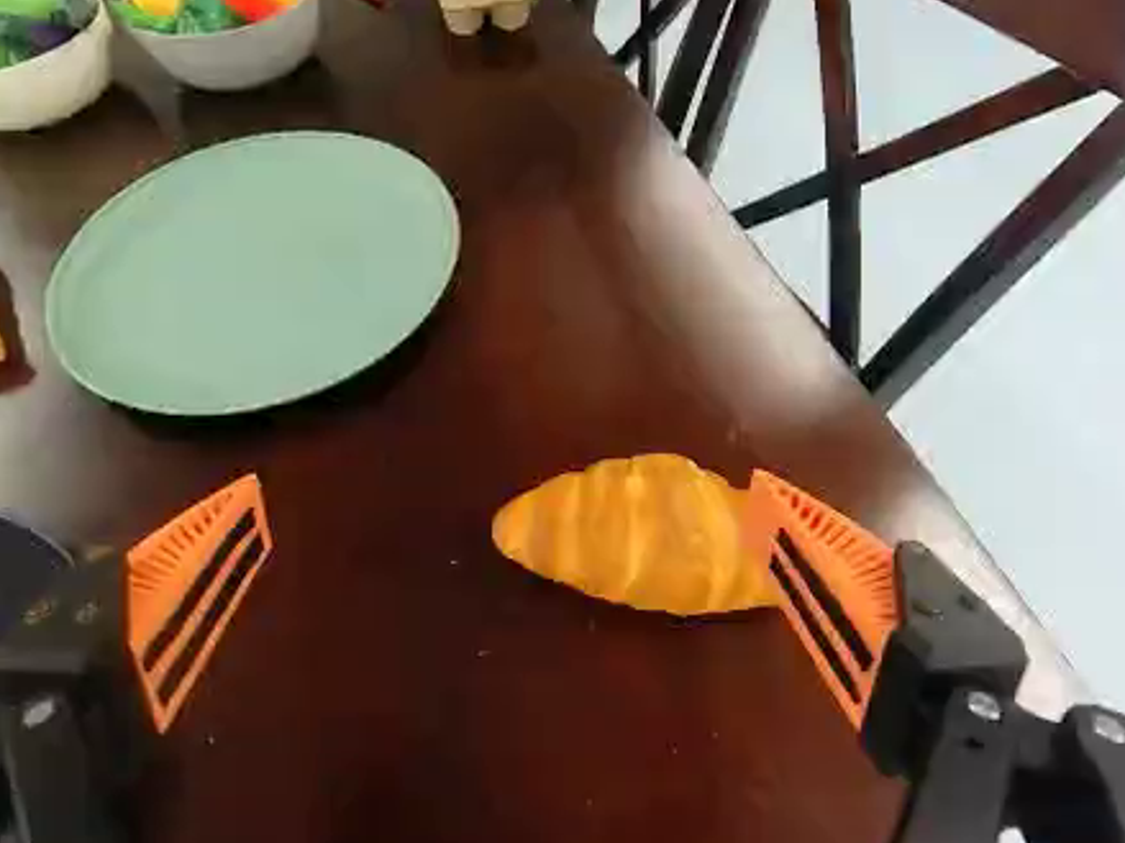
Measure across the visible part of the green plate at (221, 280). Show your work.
Real size ≈ 25.4 cm
Edge pixels: (48, 324), (458, 222)
Apparent size = √((458 − 48)² + (324 − 222)²) = 422 px
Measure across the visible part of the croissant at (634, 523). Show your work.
Real size ≈ 5.9 cm
Edge pixels: (634, 459), (634, 605)
Apparent size = 605 − 459 = 146 px
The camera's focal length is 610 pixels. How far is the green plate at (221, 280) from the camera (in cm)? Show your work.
Distance from the camera = focal length × real size / apparent size = 610 × 25.4 / 422 = 36.7 cm
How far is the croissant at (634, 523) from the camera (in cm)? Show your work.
Distance from the camera = focal length × real size / apparent size = 610 × 5.9 / 146 = 24.7 cm
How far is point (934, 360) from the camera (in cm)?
54.8
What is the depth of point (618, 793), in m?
0.225
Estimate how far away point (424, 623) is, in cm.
26.6
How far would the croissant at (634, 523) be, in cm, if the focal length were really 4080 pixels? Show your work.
Distance from the camera = focal length × real size / apparent size = 4080 × 5.9 / 146 = 164.9 cm
